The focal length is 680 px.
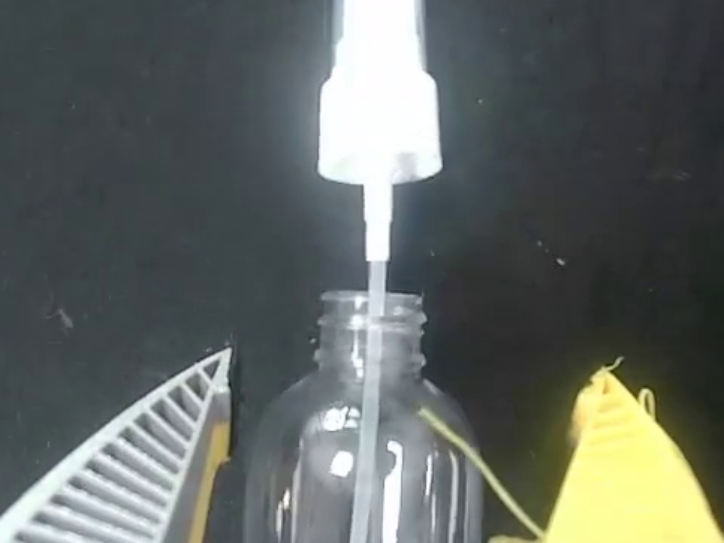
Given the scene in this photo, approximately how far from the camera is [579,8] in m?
0.14

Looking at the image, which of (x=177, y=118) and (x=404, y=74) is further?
(x=177, y=118)

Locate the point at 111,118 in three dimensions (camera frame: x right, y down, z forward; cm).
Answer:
(-5.9, -3.6, 15.6)

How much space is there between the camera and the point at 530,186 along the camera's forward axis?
0.457ft

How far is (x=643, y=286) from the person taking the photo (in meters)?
0.14

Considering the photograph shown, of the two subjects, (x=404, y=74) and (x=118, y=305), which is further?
(x=118, y=305)

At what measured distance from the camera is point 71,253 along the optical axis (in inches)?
6.26

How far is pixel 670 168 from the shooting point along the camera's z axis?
13.4 centimetres

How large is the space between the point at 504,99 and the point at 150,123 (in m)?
0.08

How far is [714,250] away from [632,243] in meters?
0.01

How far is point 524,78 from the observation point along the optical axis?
0.14 m

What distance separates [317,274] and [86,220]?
0.192 ft

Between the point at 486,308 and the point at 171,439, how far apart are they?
0.07 meters

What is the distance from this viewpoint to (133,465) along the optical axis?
0.319 ft

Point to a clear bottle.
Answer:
(356, 504)

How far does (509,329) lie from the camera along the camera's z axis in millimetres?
140

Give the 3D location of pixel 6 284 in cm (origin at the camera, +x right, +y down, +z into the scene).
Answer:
(-8.8, 0.3, 16.2)

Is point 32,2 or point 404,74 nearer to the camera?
point 404,74
